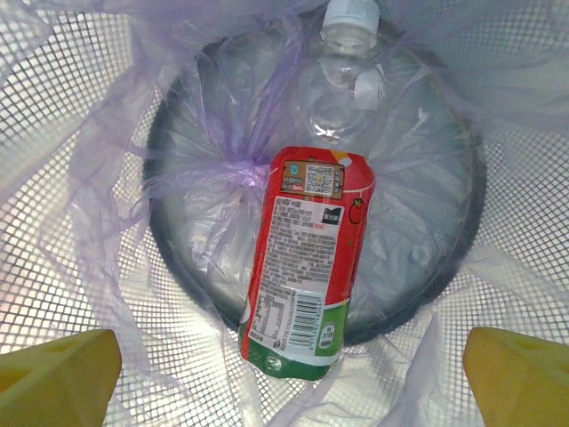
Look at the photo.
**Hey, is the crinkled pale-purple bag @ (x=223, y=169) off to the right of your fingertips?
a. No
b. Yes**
a.

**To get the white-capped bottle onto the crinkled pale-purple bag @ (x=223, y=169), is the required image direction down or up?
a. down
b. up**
b.

